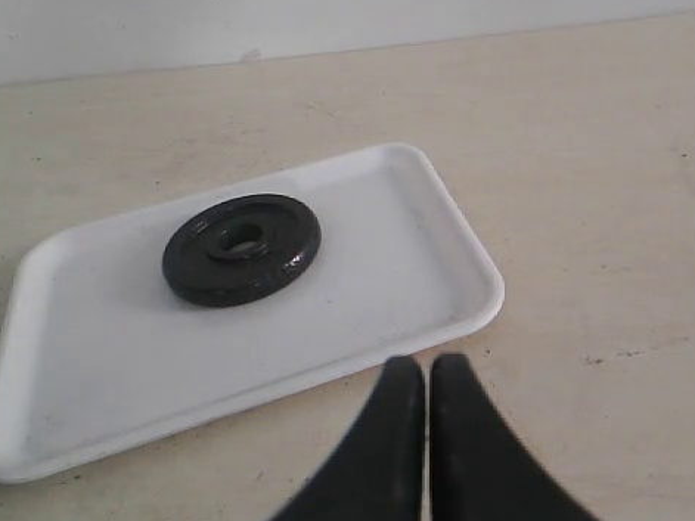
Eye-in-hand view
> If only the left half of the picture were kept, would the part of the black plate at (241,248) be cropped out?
no
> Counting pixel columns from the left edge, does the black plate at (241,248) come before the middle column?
yes
